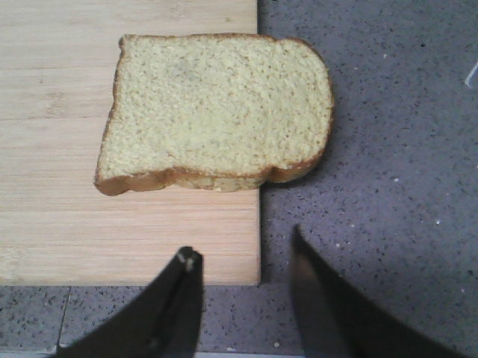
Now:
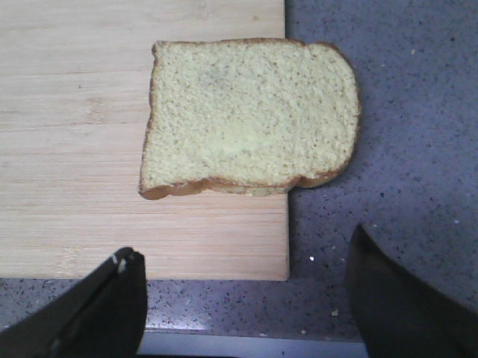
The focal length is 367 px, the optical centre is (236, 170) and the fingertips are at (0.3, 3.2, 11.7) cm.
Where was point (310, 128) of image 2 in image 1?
[282, 119]
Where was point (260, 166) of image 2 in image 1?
[229, 156]
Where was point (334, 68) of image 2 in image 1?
[307, 62]
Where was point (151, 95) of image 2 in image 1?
[115, 86]
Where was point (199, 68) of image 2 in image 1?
[167, 60]
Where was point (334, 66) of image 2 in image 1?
[307, 60]
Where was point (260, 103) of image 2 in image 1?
[230, 94]
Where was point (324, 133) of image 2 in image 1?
[297, 124]
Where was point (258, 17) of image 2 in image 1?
[231, 19]
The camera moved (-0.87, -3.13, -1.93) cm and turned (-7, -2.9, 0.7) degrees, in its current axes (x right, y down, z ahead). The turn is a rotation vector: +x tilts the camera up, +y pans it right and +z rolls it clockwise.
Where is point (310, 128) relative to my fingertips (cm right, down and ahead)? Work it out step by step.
Match in image 1: (282, 119)
Lens distortion: small
Corrected for the turn = (282, 119) rotated by (7, 2.9, -0.7) degrees = (302, 71)
Disparity in y = 71 − 128 = -57 px
Pixels from centre = 71 − 170 = -99 px
Depth = (focal length × move down − pixels from centre × move ahead) / disparity = (367 × (-3.13) − (-99) × (-1.93)) / (-57) = (-1148.71 − 191.07) / (-57) = -1339.78 / (-57) = 23.5 cm
Right of the camera = (x − centre x) × depth / focal length = (310 − 236) × 23.5 / 367 = 4.7 cm
Down from the camera = (y − centre y) × depth / focal length = (128 − 170) × 23.5 / 367 = -2.7 cm
From the fingertips = (right, down, depth) − fingertips = (4.7, -2.7, 23.5) − (0.3, 3.2, 11.7) = (4.4, -5.9, 11.8) cm
Between the fingers? no
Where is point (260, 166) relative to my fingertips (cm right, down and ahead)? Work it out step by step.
Match in image 1: (229, 156)
Lens distortion: small
Corrected for the turn = (229, 156) rotated by (7, 2.9, -0.7) degrees = (247, 111)
Disparity in y = 111 − 166 = -55 px
Pixels from centre = 111 − 170 = -59 px
Depth = (focal length × move down − pixels from centre × move ahead) / disparity = (367 × (-3.13) − (-59) × (-1.93)) / (-55) = (-1148.71 − 113.87) / (-55) = -1262.58 / (-55) = 23.0 cm
Right of the camera = (x − centre x) × depth / focal length = (260 − 236) × 23.0 / 367 = 1.5 cm
Down from the camera = (y − centre y) × depth / focal length = (166 − 170) × 23.0 / 367 = -0.3 cm
From the fingertips = (right, down, depth) − fingertips = (1.5, -0.3, 23.0) − (0.3, 3.2, 11.7) = (1.2, -3.5, 11.3) cm
Between the fingers? no
